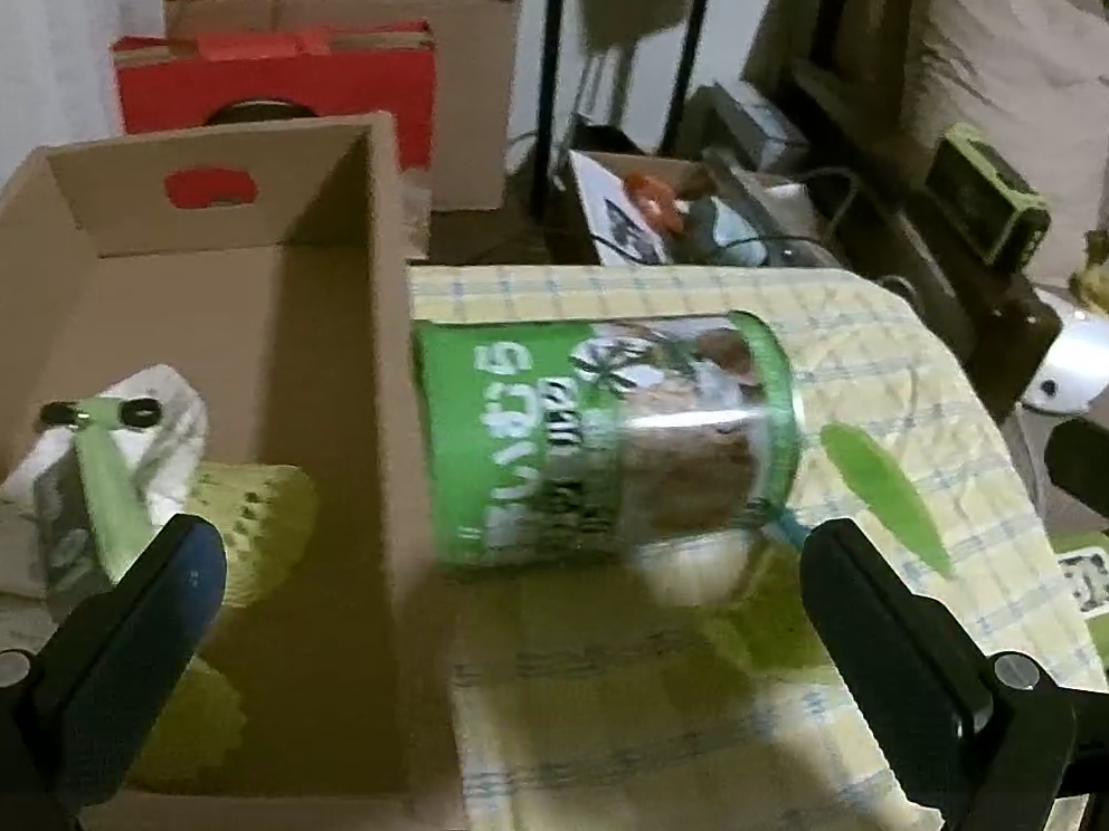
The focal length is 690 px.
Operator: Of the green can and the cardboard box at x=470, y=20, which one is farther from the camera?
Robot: The cardboard box.
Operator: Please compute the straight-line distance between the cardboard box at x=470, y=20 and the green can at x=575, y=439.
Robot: About 53.6 centimeters.
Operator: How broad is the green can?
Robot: About 8.6 centimeters.
